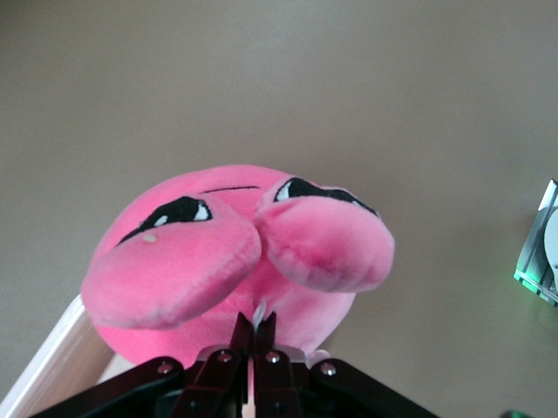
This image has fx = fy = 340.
1. Measure how far the spot at pixel (x=235, y=77) and the spot at pixel (x=97, y=304) are from each other. Answer in centimeters. Roughly is fine. Digits only.
42
2. ok so the spot at pixel (x=157, y=277) and the spot at pixel (x=465, y=121), which one is further away from the camera in this shot
spot at pixel (x=465, y=121)
3. So how far away from us is the spot at pixel (x=415, y=118) in this picture in centimeters? Roughly is fine. Digits only.
54
4. From this vantage point, how far off is the spot at pixel (x=321, y=324) in centimeters? Roughly is fine. Digits only.
18
5. Camera distance of the spot at pixel (x=172, y=256) in centimeters? Roughly is fine. Digits only.
14
6. Looking at this photo, what's the depth of the spot at pixel (x=235, y=77) in centimeters? Roughly is fine. Digits only.
48
